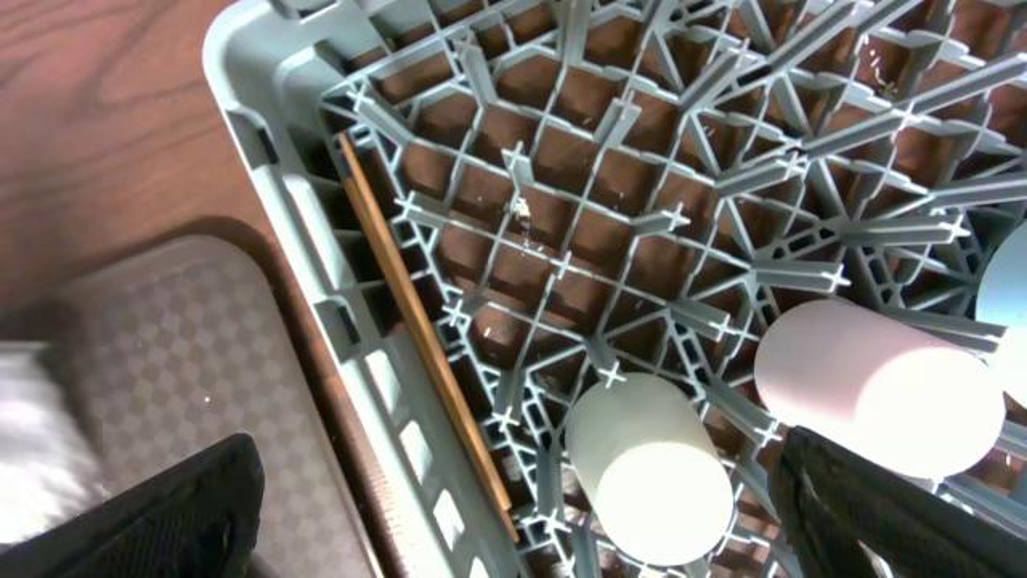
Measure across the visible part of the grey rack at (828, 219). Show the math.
Actual size ≈ 35.3 cm
Edges: (302, 288), (974, 288)
Size in the image = 974 − 302 = 672 px
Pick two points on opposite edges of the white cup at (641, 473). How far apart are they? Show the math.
Actual size ≈ 6.0 cm
Edges: (589, 500), (709, 440)
Size in the image = √((709 − 589)² + (500 − 440)²) = 134 px
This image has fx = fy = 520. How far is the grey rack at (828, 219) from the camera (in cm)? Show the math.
Depth = focal length × actual size ÷ size in the image = 520 × 35.3 ÷ 672 = 27.3 cm
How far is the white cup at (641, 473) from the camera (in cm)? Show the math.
Depth = focal length × actual size ÷ size in the image = 520 × 6.0 ÷ 134 = 23.3 cm
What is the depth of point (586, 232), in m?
0.320
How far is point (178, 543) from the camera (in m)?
0.073
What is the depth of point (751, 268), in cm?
30.0
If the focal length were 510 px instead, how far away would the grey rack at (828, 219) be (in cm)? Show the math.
Depth = focal length × actual size ÷ size in the image = 510 × 35.3 ÷ 672 = 26.8 cm
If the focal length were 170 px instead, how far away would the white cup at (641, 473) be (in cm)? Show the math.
Depth = focal length × actual size ÷ size in the image = 170 × 6.0 ÷ 134 = 7.6 cm
